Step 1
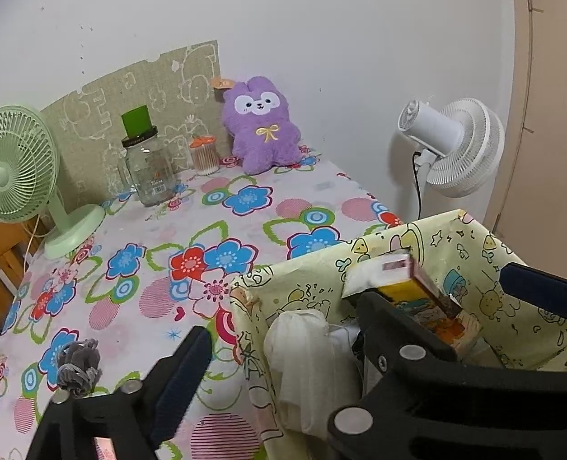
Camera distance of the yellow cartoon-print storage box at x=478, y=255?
178 mm
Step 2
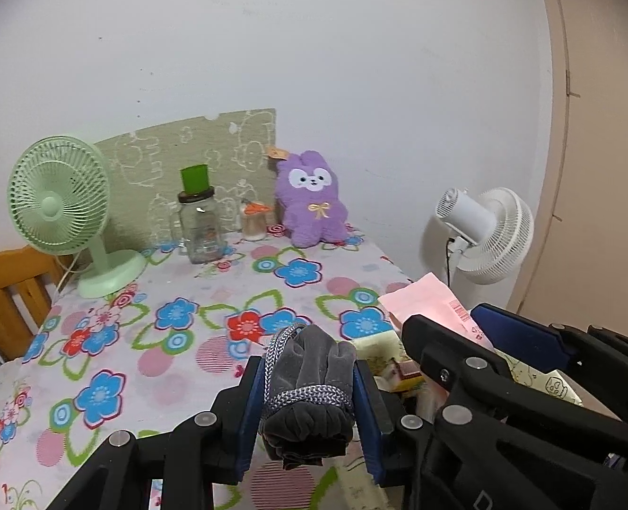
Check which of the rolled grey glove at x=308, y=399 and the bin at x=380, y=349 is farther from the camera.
the bin
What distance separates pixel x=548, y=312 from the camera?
918 mm
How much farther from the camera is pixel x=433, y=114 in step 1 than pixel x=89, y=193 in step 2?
198 mm
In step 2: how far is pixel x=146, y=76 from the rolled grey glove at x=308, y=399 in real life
676 mm
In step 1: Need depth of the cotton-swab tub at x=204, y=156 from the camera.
543 mm
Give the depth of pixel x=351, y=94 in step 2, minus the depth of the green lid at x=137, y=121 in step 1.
203 mm
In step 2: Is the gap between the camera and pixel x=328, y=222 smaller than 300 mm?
no
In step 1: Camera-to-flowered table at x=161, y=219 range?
447 mm
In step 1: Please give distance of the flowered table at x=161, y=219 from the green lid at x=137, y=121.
184 mm
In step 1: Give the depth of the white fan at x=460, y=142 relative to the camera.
565 mm
